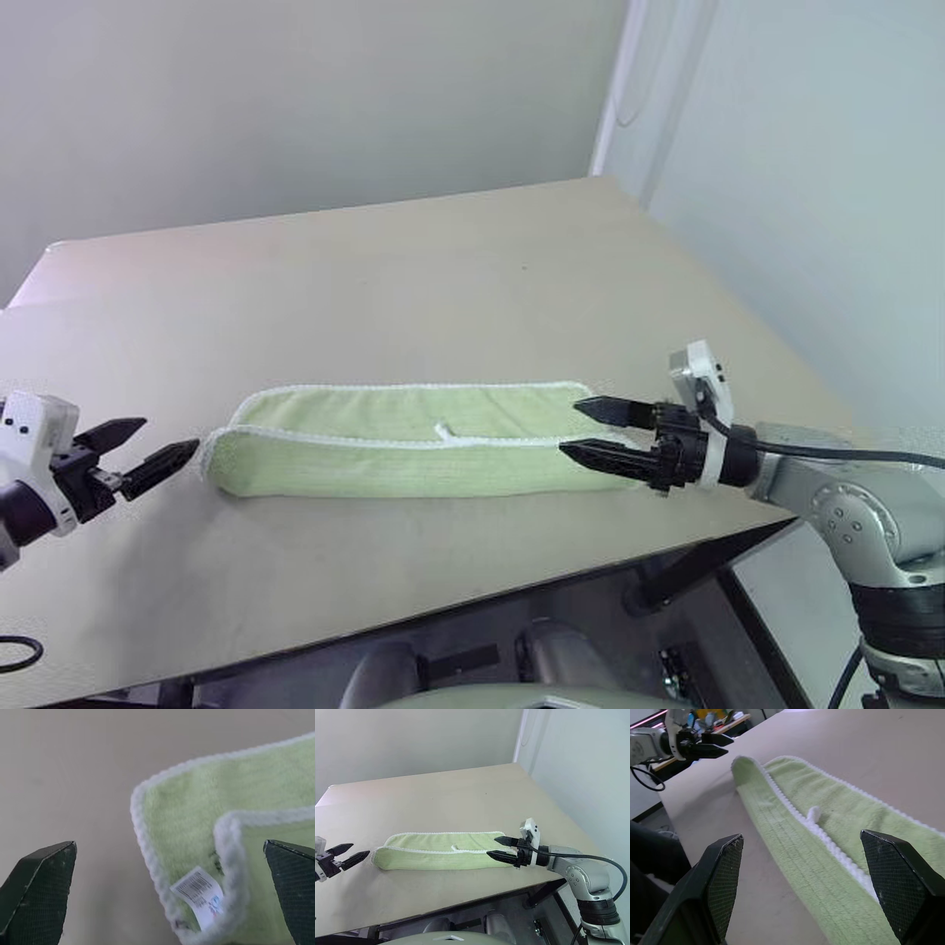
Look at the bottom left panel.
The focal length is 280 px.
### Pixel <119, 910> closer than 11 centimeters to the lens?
no

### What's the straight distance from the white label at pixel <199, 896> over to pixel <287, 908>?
4.4 centimeters

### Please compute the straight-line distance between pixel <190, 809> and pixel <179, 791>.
1.5 centimeters

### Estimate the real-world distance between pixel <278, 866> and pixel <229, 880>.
2.8 centimeters

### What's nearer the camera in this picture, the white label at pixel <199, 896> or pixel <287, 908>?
pixel <287, 908>

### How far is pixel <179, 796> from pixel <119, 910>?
7.1 centimeters

